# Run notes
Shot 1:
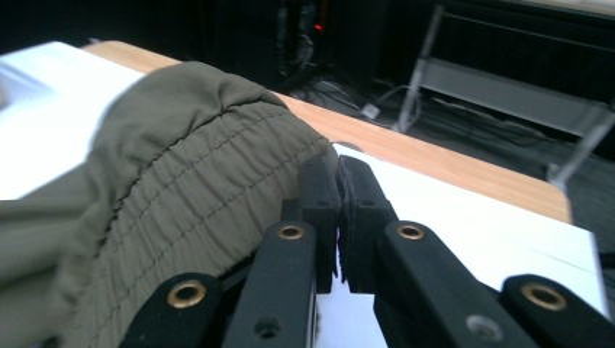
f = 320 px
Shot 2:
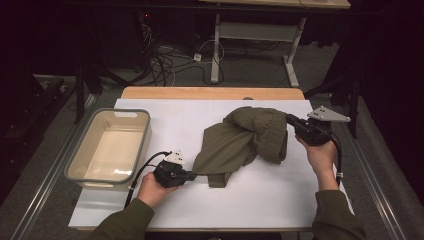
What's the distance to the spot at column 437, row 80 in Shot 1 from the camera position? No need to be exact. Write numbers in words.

one hundred fifty-one centimetres

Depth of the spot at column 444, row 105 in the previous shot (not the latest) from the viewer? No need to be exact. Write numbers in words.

one hundred eighty-nine centimetres

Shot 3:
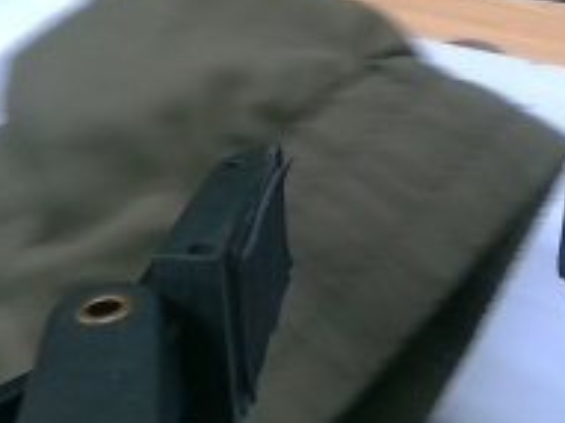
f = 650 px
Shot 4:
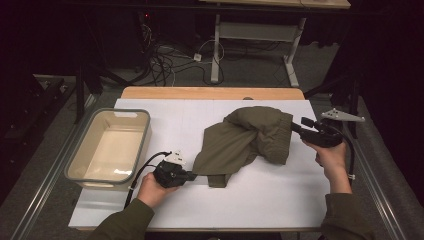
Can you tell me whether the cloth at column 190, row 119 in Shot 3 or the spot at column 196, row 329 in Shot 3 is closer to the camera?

the spot at column 196, row 329 in Shot 3

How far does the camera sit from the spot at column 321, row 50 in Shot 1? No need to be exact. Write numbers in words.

one hundred ninety-five centimetres

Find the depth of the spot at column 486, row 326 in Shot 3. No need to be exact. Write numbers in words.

twenty-three centimetres

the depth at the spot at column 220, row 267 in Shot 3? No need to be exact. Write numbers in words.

seven centimetres

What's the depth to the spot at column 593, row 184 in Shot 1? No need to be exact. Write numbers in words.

one hundred fifty-five centimetres

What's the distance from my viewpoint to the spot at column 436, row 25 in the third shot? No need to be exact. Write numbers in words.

forty centimetres

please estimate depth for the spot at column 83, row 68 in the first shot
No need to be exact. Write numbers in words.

forty-eight centimetres

